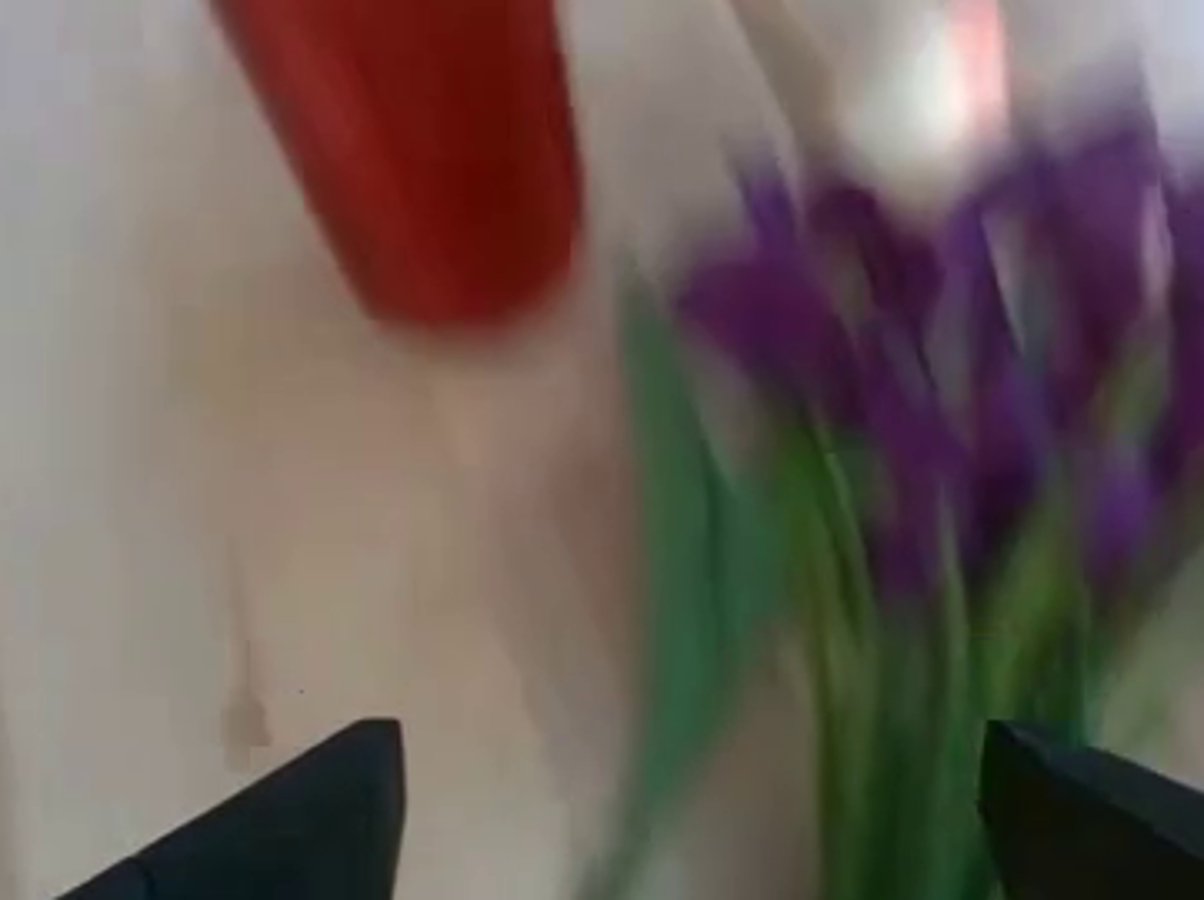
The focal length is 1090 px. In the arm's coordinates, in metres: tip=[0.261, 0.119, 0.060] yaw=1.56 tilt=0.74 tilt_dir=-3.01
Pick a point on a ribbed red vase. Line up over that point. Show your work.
Ribbed red vase: pixel (411, 95)
Spot straight below the gripper: (741, 859)
Gap right in the image ≈ -0.043 m
Gap up in the image ≈ 0.106 m
Image right, in the arm's axes = (cos(yaw), sin(yaw)) = (cos(1.56), sin(1.56)) = (0.011, 1.000)
Image up, in the arm's axes = (-sin(yaw), cos(yaw)) = (-1.000, 0.011)
Move = gap right * image right + gap up * image up = -0.043 * (0.011, 1.000) + 0.106 * (-1.000, 0.011) = (-0.106, -0.042) m
New position = tip + move = (0.261, 0.119) + (-0.106, -0.042) = (0.155, 0.077) m
Distance to move = sqrt((-0.106)^2 + (-0.042)^2) = 0.114 m
Already lined up (within 0.02 m)? 0.114 >= 0.02, so no
